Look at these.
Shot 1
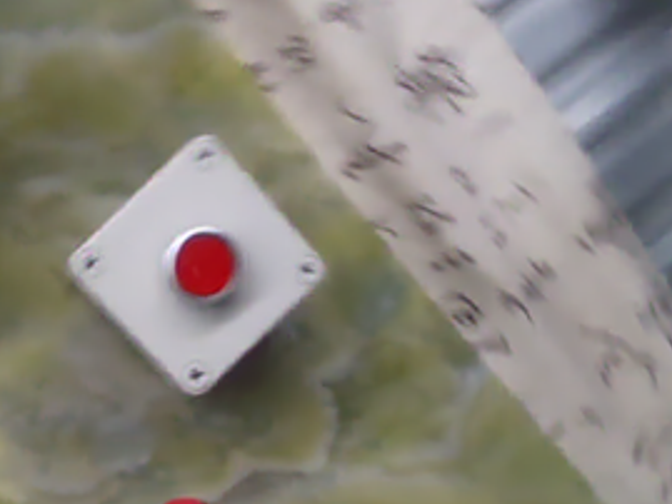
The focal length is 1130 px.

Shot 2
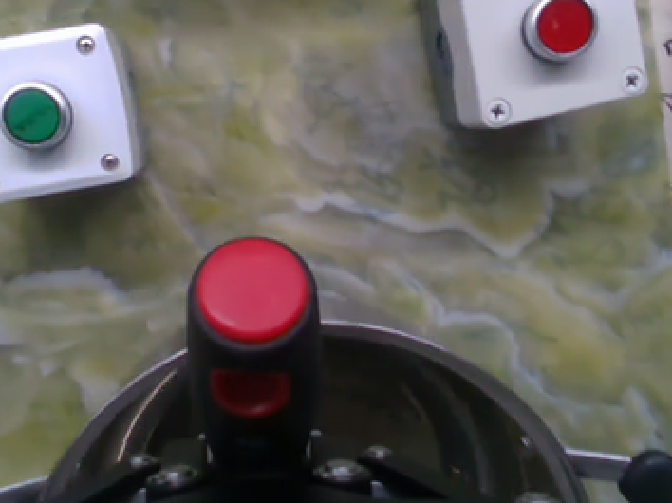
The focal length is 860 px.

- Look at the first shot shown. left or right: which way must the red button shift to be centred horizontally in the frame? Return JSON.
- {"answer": "right"}
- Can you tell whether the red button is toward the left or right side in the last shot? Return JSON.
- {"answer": "right"}
